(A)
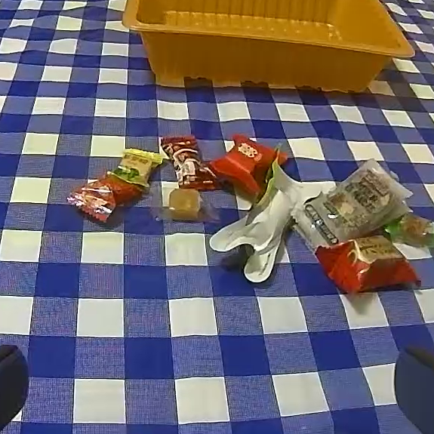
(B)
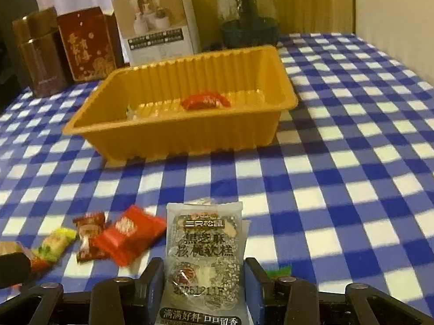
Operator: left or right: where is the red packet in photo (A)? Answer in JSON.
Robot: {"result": "right"}
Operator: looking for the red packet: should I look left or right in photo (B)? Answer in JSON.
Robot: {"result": "left"}
